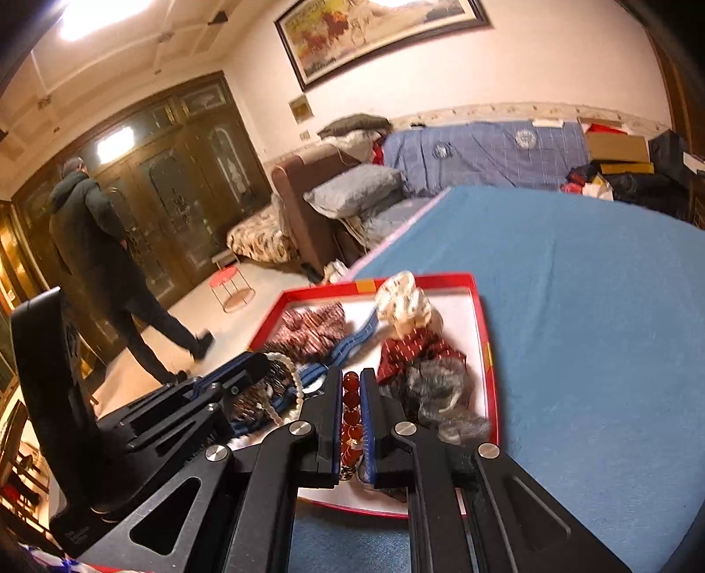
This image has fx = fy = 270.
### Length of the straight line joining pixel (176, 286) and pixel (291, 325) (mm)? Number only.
3401

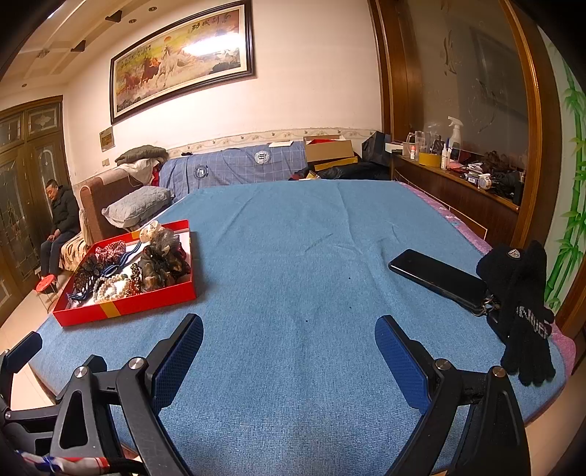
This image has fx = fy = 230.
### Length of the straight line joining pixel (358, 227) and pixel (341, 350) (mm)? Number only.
307

